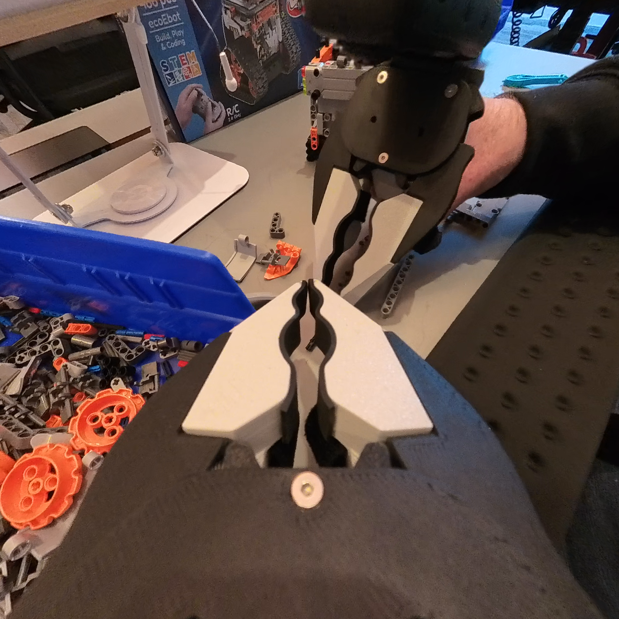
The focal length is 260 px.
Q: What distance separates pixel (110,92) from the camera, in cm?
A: 108.9 centimeters
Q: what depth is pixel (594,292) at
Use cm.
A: 19.5 centimeters
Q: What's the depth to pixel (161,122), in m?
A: 0.294 meters
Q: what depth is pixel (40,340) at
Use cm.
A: 20.7 centimeters
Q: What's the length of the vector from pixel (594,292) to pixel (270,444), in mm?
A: 260 millimeters
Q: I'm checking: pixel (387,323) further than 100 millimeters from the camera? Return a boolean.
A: True
